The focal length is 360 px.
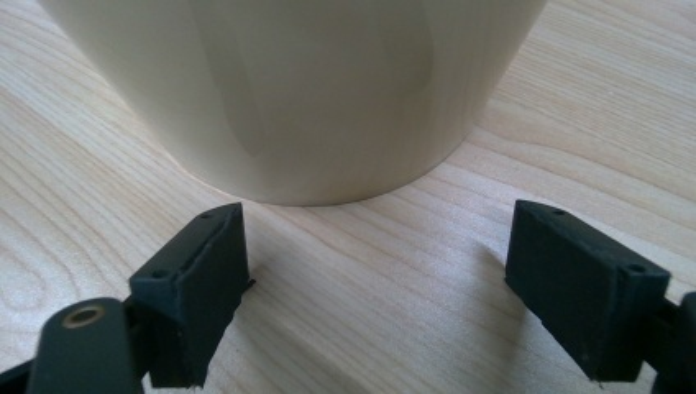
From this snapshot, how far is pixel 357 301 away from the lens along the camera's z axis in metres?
0.099

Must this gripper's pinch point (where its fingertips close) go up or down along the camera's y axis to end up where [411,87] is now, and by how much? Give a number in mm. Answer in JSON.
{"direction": "up", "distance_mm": 30}

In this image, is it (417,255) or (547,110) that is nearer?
(417,255)

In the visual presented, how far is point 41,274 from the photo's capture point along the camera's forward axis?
10.3 cm

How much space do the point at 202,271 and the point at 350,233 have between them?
5.3cm

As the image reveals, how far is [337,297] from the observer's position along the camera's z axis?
100 millimetres

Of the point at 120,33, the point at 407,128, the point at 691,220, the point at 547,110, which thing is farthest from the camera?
the point at 547,110

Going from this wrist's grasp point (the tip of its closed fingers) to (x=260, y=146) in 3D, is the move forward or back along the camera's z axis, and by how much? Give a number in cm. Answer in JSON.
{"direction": "back", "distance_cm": 2.6}

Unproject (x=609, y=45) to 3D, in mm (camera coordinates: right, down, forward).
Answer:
(113, -65, 152)

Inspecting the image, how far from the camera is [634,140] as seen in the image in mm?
127

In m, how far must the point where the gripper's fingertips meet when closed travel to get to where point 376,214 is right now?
0.001

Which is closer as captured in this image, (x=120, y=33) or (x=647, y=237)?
(x=120, y=33)

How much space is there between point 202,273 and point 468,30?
0.223ft

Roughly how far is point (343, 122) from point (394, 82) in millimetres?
14

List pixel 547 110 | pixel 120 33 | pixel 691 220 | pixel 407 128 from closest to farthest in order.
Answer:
pixel 120 33
pixel 407 128
pixel 691 220
pixel 547 110

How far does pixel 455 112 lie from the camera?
9.6 centimetres

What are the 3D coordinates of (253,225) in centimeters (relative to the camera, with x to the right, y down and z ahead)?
(-2.9, 0.9, 11.1)

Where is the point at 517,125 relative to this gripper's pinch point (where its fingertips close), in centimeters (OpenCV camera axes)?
(5.4, -3.3, 1.8)

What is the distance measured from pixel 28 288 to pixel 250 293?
64 mm

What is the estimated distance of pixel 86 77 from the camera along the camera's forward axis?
143 millimetres

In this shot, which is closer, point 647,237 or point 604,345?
point 604,345

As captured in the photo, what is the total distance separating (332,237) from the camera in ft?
0.357

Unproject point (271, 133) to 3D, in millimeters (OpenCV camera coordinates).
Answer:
(-17, -14, 81)

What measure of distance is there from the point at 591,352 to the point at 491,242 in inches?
1.75

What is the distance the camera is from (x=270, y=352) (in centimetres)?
9.3

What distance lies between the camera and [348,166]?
0.096 metres

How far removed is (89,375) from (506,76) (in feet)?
0.507
